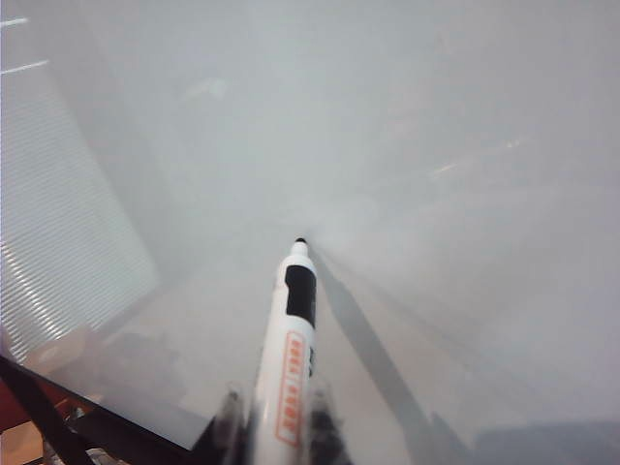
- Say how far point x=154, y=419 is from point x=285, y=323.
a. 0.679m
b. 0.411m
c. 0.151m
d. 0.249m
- b
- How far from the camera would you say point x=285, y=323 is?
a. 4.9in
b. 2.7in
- a
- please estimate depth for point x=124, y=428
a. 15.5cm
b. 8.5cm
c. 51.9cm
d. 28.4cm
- c
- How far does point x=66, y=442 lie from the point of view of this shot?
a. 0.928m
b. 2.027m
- a
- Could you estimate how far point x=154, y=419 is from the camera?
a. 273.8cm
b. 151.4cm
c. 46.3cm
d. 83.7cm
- c
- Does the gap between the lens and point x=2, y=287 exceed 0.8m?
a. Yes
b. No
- b
